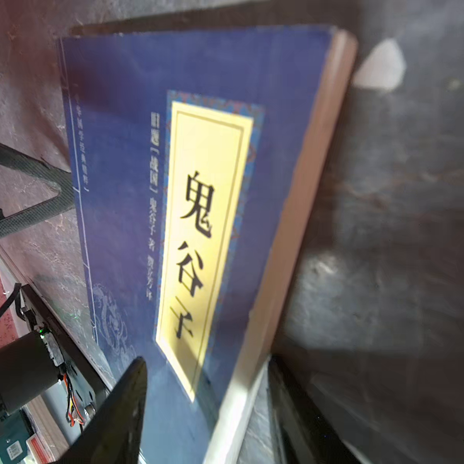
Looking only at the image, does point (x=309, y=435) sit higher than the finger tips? no
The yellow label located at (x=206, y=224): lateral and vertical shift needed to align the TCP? 0.1 inches to the right; 2.1 inches up
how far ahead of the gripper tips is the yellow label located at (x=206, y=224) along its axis 0.3 inches
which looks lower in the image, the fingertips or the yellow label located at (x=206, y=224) the fingertips
